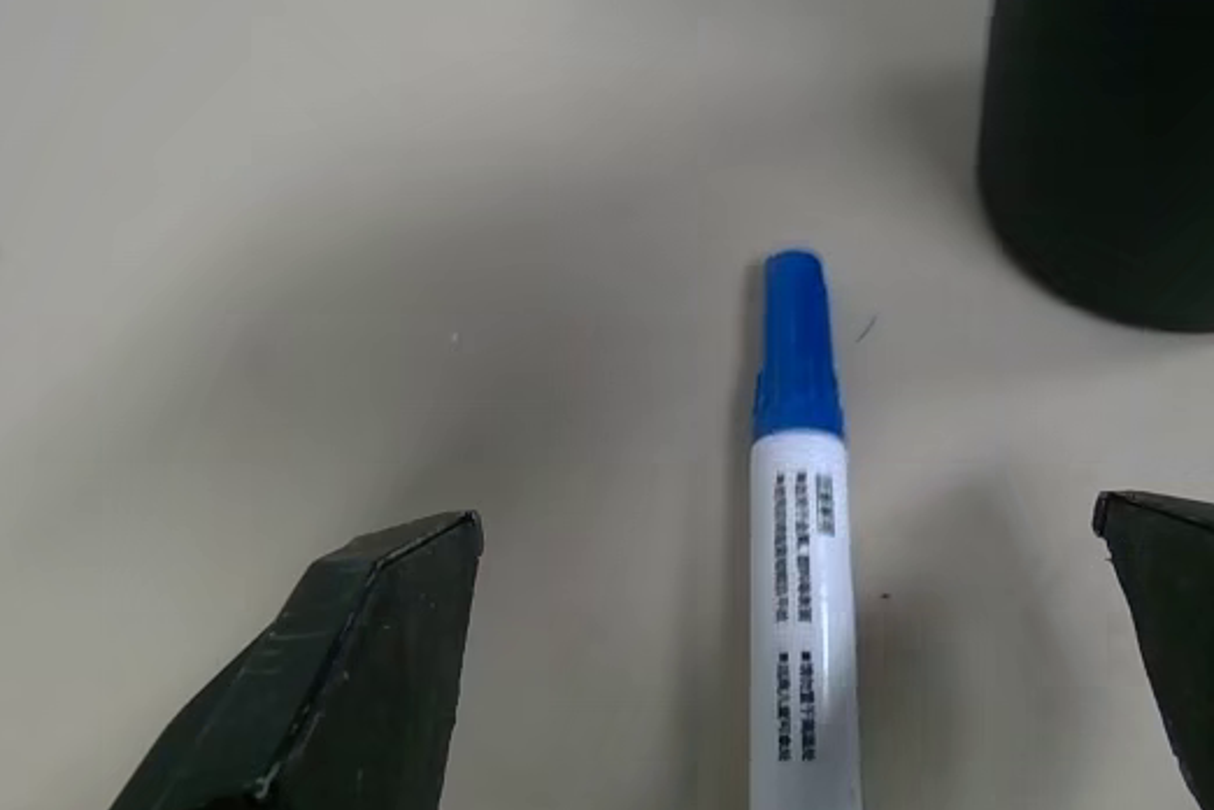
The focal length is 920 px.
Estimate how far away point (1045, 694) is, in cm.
11.3
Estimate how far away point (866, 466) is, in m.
0.13
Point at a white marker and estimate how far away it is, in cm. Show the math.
Location: (796, 638)
Opposite edges: (750, 613), (854, 613)
Span in the image = 854 - 750 = 104 px
Actual span ~ 1.2 cm
Depth = focal length * actual span / span in the image = 920 * 1.2 / 104 = 10.6 cm
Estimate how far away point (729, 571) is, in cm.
12.7
